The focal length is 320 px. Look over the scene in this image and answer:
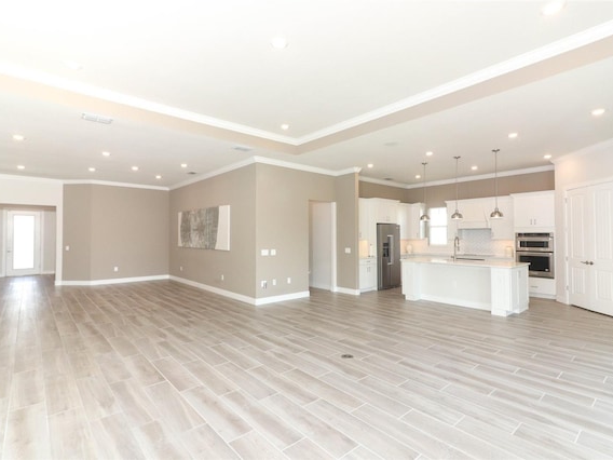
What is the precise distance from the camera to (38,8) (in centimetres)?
276

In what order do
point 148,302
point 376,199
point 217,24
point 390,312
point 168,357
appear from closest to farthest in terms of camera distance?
point 217,24 < point 168,357 < point 390,312 < point 148,302 < point 376,199

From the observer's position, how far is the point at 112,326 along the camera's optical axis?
5.18 metres

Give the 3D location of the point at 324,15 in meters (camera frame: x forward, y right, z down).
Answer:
(2.77, 0.16, -1.83)

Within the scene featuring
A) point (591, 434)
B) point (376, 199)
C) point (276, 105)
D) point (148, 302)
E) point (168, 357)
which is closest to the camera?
point (591, 434)

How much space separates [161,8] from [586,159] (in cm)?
715

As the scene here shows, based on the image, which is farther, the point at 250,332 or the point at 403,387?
the point at 250,332

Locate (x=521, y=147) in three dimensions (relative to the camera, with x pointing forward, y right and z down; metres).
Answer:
(5.79, 3.95, -1.51)

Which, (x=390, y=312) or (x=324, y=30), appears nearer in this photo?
(x=324, y=30)

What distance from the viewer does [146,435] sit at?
2.33 metres

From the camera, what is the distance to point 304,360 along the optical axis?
3.70m

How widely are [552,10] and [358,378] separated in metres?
3.67

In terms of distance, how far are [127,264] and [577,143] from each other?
11.5 meters

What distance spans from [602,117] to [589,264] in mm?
2859

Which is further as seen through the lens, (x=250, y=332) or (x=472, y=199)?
(x=472, y=199)

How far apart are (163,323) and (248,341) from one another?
71.6 inches

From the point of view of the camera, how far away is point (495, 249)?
824cm

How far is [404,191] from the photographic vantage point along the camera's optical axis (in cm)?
1017

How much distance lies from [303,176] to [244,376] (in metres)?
5.08

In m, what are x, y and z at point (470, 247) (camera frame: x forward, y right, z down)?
(8.73, 4.49, 0.49)

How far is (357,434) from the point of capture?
2281 mm

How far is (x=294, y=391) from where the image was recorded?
2954 millimetres

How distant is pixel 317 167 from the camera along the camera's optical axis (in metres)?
7.66
